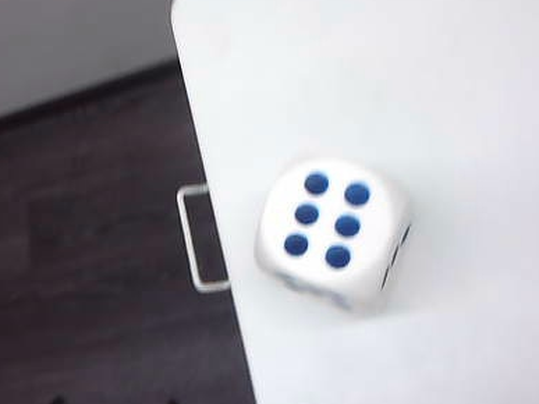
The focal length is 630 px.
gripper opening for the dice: 0.08 m
